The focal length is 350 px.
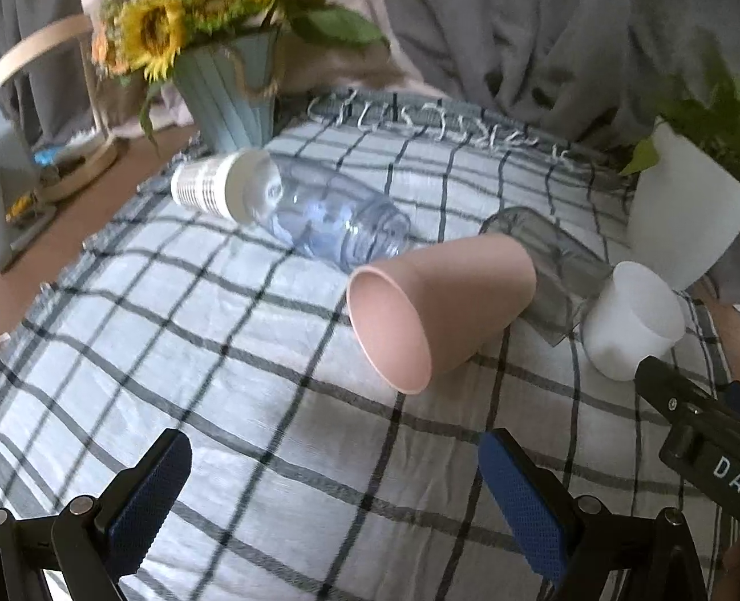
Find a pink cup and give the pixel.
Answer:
(431, 310)

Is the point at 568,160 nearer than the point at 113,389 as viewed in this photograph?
No

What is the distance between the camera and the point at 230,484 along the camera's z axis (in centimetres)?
15.8

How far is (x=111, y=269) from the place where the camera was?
26.3cm

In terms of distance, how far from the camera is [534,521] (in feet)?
0.221

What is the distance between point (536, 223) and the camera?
23.0 cm

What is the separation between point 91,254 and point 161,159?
0.736 ft

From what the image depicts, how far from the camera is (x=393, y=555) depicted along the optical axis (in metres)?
0.139

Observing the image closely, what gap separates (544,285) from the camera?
0.206 meters

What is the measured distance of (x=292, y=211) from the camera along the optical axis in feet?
0.776

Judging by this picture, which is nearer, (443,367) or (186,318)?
(443,367)

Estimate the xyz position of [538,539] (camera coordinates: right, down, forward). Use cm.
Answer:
(4.3, 5.6, 6.4)

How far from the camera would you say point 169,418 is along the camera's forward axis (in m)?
0.180

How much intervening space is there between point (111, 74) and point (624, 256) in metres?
0.578

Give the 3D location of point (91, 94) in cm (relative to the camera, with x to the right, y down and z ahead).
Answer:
(-50.1, -41.0, 41.5)

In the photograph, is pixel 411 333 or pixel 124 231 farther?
pixel 124 231

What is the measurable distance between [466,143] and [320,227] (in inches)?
11.84

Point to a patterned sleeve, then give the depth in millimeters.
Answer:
(201, 186), 267 millimeters

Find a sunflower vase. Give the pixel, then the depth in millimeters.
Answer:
(231, 99), 340 millimeters

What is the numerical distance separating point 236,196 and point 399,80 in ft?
1.113
